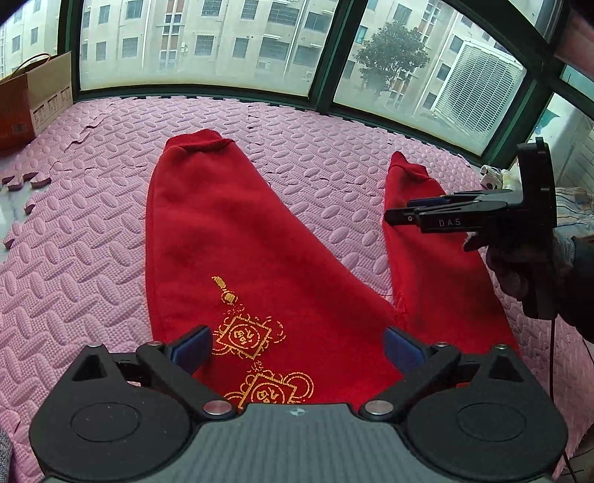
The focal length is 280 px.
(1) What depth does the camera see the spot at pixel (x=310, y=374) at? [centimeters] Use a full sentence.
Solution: From the lens, the spot at pixel (x=310, y=374) is about 16.8 centimeters away.
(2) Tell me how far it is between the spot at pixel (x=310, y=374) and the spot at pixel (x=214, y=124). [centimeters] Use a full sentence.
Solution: The vector from the spot at pixel (x=310, y=374) to the spot at pixel (x=214, y=124) has a length of 38.6 centimeters.
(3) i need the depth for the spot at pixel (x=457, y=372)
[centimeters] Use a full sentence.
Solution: The camera is separated from the spot at pixel (x=457, y=372) by 8.0 centimeters.
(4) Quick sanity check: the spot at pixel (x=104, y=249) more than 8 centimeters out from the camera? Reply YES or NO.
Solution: YES.
